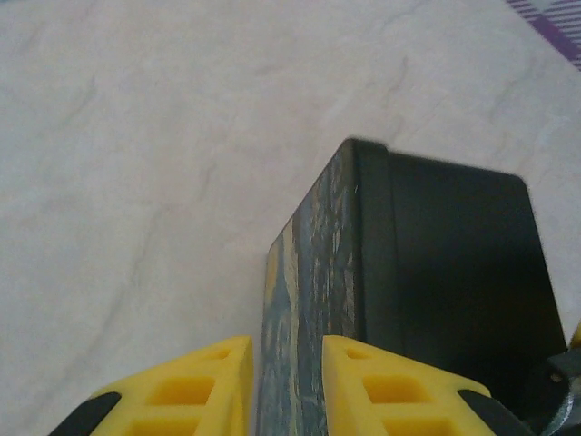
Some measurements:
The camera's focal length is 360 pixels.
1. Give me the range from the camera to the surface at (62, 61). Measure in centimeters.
Approximately 33.4 cm
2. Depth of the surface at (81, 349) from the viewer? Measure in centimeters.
Approximately 25.0 cm
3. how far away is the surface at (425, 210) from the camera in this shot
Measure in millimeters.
Approximately 141 mm
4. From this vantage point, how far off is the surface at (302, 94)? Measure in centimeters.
Approximately 38.0 cm
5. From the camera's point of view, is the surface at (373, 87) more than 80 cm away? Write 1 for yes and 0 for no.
0
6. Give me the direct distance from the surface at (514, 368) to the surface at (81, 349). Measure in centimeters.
Approximately 26.1 cm
